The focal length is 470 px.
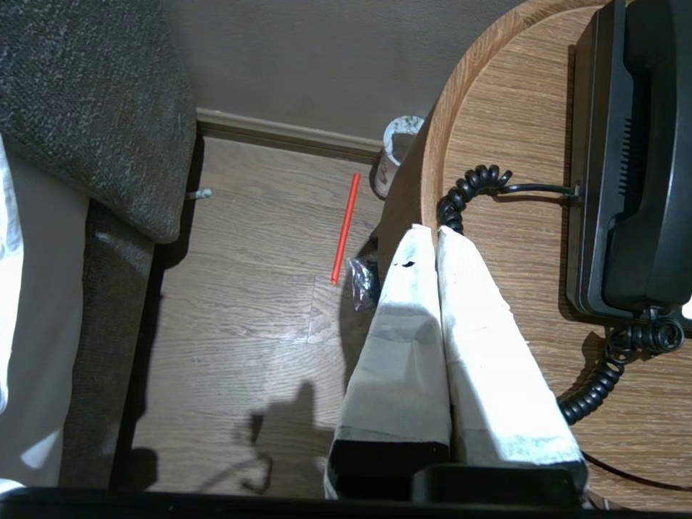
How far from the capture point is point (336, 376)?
854 millimetres

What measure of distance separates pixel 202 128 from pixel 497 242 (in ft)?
2.464

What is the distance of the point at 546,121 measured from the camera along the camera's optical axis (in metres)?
0.330

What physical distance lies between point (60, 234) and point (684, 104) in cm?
50.9

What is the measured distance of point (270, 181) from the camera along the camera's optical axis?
935 millimetres

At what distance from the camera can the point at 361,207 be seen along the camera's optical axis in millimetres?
945

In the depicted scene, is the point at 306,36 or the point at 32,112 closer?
the point at 32,112

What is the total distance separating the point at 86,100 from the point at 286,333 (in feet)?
1.761

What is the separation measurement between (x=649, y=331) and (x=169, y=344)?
30.04 inches

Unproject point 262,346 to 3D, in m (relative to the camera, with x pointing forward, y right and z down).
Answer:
(0.853, -0.149, 0.157)

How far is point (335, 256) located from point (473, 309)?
820 mm

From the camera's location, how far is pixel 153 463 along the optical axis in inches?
31.21

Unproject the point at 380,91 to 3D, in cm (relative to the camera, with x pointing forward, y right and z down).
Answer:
(73.2, 5.5, -26.1)

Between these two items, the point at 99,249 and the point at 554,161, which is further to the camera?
the point at 99,249

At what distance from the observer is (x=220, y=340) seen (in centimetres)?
84.8

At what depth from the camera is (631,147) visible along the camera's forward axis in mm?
275

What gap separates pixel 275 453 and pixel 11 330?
57.6 centimetres

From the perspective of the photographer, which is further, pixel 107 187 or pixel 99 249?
pixel 99 249

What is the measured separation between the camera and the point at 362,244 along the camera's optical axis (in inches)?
36.37

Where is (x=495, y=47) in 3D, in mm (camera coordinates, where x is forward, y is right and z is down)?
(337, 110, -157)

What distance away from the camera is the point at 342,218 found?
0.933 m

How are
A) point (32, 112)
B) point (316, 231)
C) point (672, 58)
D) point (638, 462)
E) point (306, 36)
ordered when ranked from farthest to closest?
point (316, 231) > point (306, 36) > point (32, 112) > point (638, 462) > point (672, 58)

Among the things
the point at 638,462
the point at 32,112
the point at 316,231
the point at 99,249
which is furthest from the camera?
the point at 316,231
